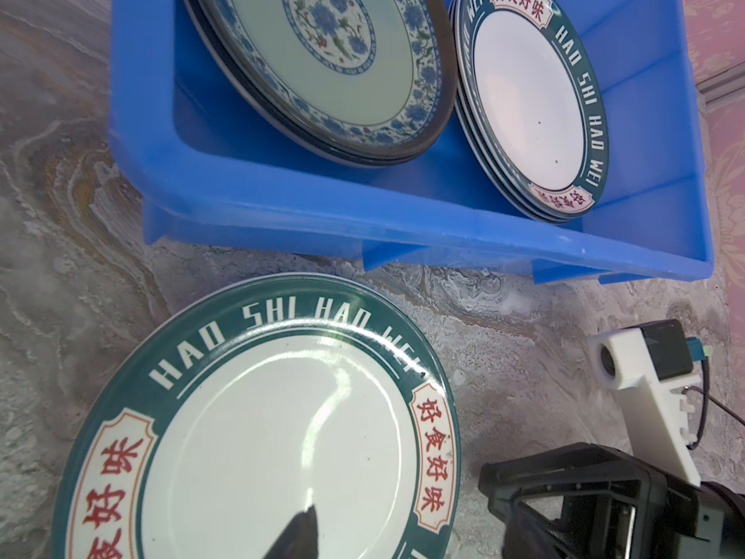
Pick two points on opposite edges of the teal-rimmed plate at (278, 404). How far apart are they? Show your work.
True size: about 17.9 cm
Edges: (67, 467), (457, 467)
Size in the image = 457 - 67 = 390 px
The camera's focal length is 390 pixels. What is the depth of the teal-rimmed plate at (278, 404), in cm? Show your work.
Distance = focal length * true size / size in the image = 390 * 17.9 / 390 = 17.9 cm
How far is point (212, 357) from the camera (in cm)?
16.8
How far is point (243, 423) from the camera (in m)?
0.177
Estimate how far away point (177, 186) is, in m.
0.088
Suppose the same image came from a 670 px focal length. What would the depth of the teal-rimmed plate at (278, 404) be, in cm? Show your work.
Distance = focal length * true size / size in the image = 670 * 17.9 / 390 = 30.8 cm
